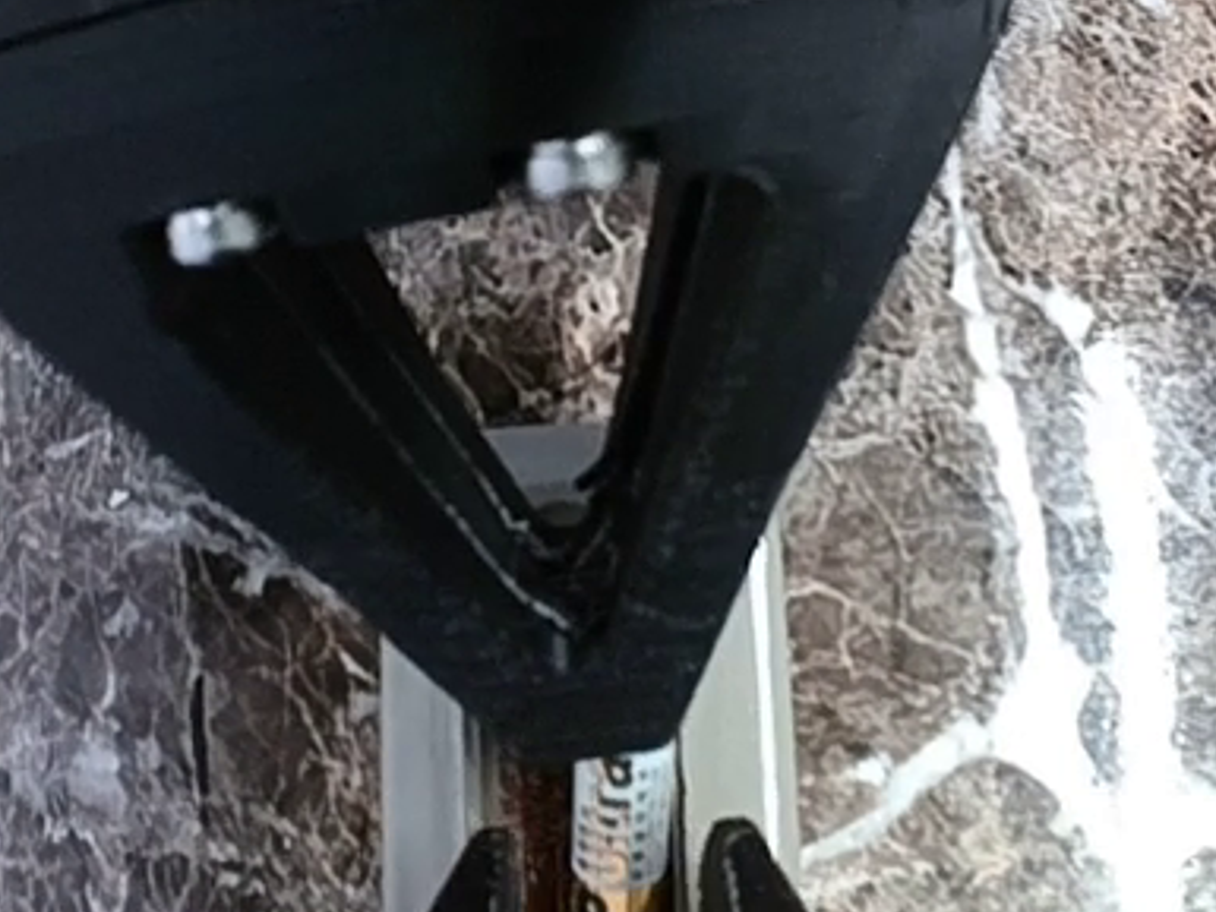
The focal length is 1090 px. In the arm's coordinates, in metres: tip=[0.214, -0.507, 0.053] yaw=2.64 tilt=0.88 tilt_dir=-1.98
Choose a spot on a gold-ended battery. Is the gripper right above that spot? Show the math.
Gold-ended battery: pixel (626, 796)
Where the gripper would land: (625, 862)
Error right in the image ≈ 0.001 m
Error up in the image ≈ 0.007 m
Image right, in the arm's axes = (cos(yaw), sin(yaw)) = (cos(2.64), sin(2.64)) = (-0.877, 0.481)
Image up, in the arm's axes = (-sin(yaw), cos(yaw)) = (-0.481, -0.877)
Move = error right × image right + error up × image up = 0.001 × (-0.877, 0.481) + 0.007 × (-0.481, -0.877) = (-0.004, -0.006) m
Target = tip + move = (0.214, -0.507) + (-0.004, -0.006) = (0.210, -0.513) m
Distance to move = √((-0.004)² + (-0.006)²) = 0.007 m
Lined up (within 0.02 m)? 0.007 < 0.02, so yes
